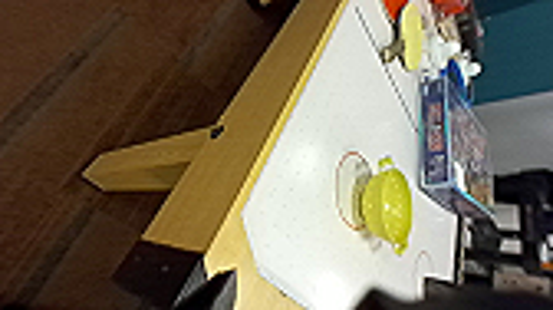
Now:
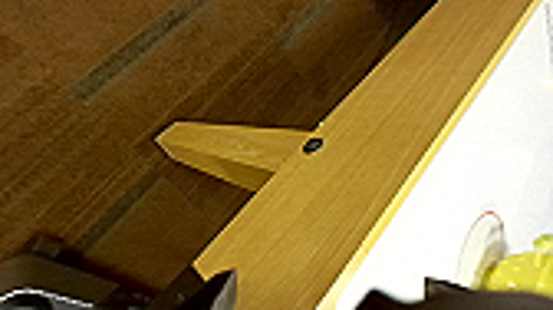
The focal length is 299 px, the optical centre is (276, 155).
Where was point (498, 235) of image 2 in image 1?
[364, 169]
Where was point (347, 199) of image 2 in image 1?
[240, 155]
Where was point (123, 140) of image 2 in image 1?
[48, 183]
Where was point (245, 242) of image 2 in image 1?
[178, 206]
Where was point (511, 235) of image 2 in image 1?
[375, 168]
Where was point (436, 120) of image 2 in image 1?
[287, 94]
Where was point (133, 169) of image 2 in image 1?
[65, 211]
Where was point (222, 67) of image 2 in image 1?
[135, 96]
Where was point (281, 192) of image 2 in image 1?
[199, 168]
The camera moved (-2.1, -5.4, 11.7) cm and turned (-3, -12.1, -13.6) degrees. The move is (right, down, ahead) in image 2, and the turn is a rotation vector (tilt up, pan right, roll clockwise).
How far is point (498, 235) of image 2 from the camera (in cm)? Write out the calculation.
Same point in image 1: (364, 169)
Lens distortion: small
With the camera's turn undone = (364, 169) rotated by (3, 12.1, 13.6) degrees = (433, 184)
Shift in x = 433 - 498 = -65 px
Pixels from centre = 433 - 276 = 157 px
Depth = (focal length × move right - pixels from centre × move ahead) / shift = (299 × (-2.1) - 157 × 11.7) / (-65) = (-627.9 - 1836.9) / (-65) = -2464.8 / (-65) = 37.9 cm
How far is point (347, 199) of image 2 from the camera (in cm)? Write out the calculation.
Same point in image 1: (240, 155)
Lens distortion: small
With the camera's turn undone = (240, 155) rotated by (3, 12.1, 13.6) degrees = (306, 138)
Shift in y = 138 - 199 = -61 px
Pixels from centre = 138 - 155 = -17 px
Depth = (focal length × move down - pixels from centre × move ahead) / shift = (299 × (-5.4) - (-17) × 11.7) / (-61) = (-1614.6 - (-198.9)) / (-61) = -1415.7 / (-61) = 23.2 cm
